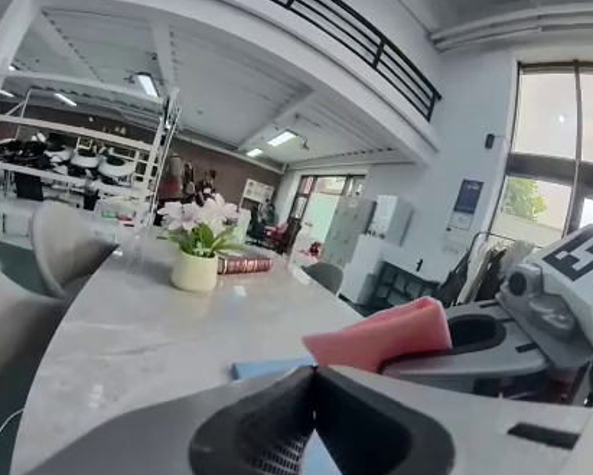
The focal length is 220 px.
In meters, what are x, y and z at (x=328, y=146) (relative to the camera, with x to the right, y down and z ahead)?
(0.662, -1.962, 4.515)

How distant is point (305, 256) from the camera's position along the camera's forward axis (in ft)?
15.552

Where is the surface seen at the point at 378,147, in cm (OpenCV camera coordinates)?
(151.2, -170.1, 380.9)

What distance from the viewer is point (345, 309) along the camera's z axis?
0.640 m

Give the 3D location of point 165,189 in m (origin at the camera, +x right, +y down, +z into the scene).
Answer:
(-1.749, -0.658, 2.690)

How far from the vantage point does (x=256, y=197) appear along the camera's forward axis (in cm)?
532.5

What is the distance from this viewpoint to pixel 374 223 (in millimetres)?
3286

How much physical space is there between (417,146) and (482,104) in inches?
48.05

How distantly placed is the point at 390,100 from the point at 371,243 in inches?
76.75

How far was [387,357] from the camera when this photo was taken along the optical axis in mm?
125

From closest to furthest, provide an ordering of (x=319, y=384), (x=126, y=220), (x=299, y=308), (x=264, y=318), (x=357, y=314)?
1. (x=319, y=384)
2. (x=264, y=318)
3. (x=299, y=308)
4. (x=357, y=314)
5. (x=126, y=220)

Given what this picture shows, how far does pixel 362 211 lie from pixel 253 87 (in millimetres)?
2617

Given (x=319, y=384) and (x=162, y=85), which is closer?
(x=319, y=384)

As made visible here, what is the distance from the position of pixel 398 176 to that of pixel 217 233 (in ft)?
12.246

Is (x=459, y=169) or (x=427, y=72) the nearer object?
(x=459, y=169)

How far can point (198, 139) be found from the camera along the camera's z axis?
503.7 cm

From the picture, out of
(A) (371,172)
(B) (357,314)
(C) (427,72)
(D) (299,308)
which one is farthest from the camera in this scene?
(A) (371,172)

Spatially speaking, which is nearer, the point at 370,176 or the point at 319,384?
the point at 319,384

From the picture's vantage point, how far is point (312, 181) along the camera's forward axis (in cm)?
542.1

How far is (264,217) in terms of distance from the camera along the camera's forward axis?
525.5 centimetres

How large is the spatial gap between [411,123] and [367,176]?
1611mm

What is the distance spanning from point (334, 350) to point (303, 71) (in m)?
2.575

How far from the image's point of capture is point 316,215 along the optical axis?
5100 mm
